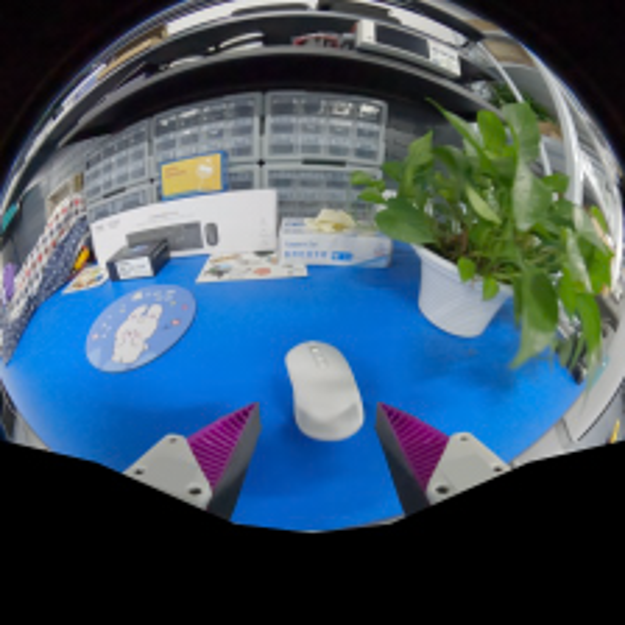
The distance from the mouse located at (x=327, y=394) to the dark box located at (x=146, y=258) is 439 millimeters.
